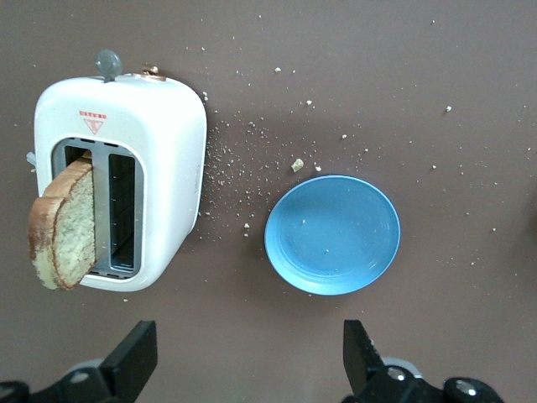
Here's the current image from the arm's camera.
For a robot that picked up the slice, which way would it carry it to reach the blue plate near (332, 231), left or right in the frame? right
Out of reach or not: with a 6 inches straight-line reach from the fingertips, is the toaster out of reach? yes
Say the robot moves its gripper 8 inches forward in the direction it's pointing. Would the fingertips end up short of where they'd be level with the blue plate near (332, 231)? yes
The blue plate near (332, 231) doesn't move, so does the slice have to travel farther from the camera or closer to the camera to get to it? farther
